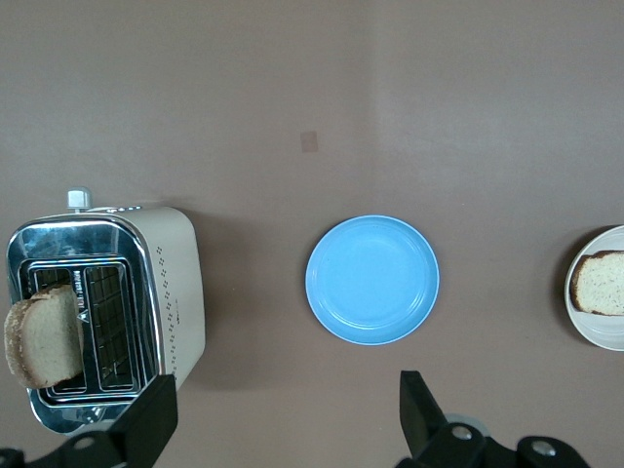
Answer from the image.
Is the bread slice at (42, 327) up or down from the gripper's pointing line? Down
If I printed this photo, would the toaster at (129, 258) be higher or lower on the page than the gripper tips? Higher
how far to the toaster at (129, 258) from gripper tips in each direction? Left 184 millimeters / up 21 millimeters / forward 231 millimeters
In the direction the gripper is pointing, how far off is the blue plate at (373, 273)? 410 millimeters
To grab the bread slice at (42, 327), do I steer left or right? Left
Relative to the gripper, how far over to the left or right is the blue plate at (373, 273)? Right 99 millimeters
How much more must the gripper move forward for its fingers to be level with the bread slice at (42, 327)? 210 millimeters
